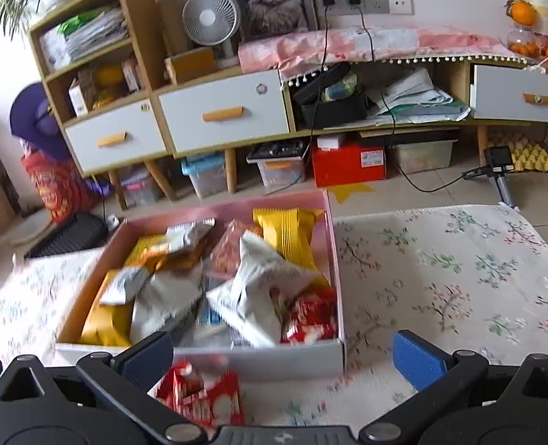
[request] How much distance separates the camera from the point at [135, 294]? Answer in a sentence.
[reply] The point at [135, 294] has a depth from the camera of 10.6 inches.
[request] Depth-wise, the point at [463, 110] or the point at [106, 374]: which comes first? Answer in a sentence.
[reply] Of the point at [106, 374] and the point at [463, 110], the one nearer the lens is the point at [106, 374].
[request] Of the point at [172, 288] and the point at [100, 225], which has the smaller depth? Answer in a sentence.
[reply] In this photo, of the point at [172, 288] and the point at [100, 225], the one closer to the camera is the point at [172, 288].
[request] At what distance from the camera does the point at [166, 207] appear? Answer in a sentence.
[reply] The distance from the camera to the point at [166, 207] is 46.0 inches.
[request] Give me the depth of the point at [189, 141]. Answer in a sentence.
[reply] Relative to the camera, the point at [189, 141] sits at a depth of 39.7 inches.
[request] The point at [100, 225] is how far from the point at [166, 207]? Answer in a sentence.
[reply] The point at [100, 225] lies at a distance from the point at [166, 207] of about 10.1 inches.
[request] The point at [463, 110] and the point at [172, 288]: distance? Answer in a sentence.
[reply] Going straight from the point at [463, 110] to the point at [172, 288] covers 37.0 inches.
